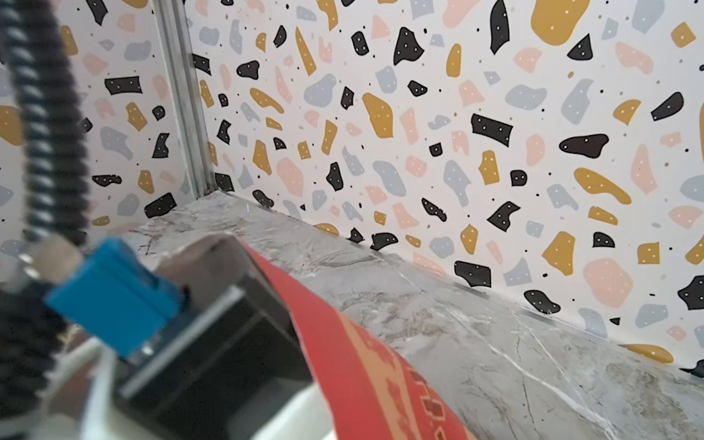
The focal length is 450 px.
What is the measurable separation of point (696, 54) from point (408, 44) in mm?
307

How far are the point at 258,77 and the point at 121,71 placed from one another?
20.1 cm

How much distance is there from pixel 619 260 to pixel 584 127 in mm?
154

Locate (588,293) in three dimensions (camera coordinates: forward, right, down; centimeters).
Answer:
(53.2, 29.9, 8.8)

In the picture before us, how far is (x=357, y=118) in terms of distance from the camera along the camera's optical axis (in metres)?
0.652

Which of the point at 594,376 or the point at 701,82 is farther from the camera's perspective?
the point at 594,376

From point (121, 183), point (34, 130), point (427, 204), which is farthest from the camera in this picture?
point (121, 183)

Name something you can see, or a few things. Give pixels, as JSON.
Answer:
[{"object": "paper bag", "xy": [436, 419]}]

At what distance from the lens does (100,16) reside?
2.319 feet

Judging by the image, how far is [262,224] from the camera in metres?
0.754

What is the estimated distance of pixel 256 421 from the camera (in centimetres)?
8.6

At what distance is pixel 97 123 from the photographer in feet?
2.412

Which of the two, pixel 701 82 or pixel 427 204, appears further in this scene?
pixel 427 204

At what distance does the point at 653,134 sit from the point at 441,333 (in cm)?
30.5

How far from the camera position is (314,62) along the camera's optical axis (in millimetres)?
660

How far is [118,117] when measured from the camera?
2.482 ft

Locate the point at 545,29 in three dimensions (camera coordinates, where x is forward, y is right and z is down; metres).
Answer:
(0.470, 0.205, -0.186)

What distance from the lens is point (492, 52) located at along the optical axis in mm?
511
